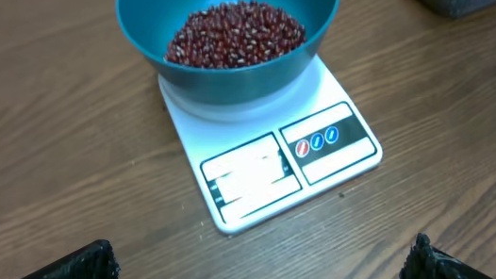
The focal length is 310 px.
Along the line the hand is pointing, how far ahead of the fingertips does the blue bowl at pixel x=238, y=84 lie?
13.6 cm

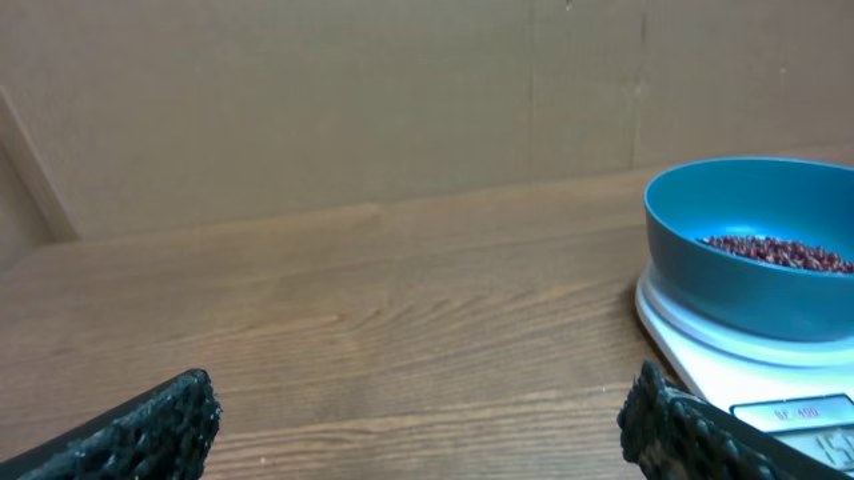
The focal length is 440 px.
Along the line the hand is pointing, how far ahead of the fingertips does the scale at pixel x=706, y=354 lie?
15.2 cm

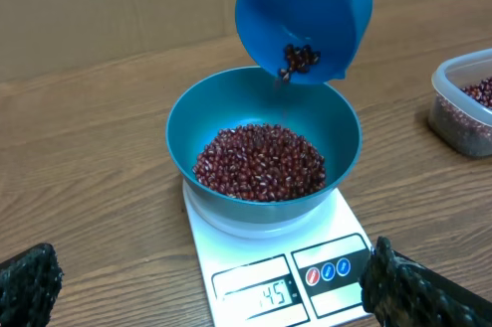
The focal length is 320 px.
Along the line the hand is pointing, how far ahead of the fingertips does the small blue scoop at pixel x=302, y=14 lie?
16.0 cm

